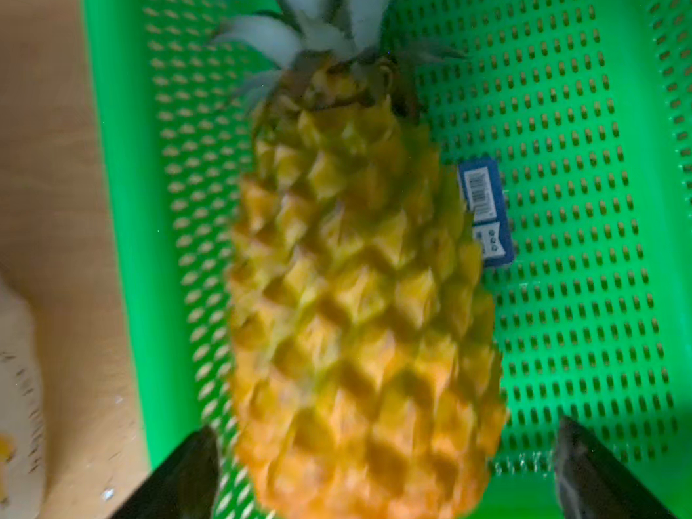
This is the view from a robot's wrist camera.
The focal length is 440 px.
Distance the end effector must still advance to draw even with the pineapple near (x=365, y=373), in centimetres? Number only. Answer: 4.0
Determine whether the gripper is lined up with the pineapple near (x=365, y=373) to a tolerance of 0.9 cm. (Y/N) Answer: N
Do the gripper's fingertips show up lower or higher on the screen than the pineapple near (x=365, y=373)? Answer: lower
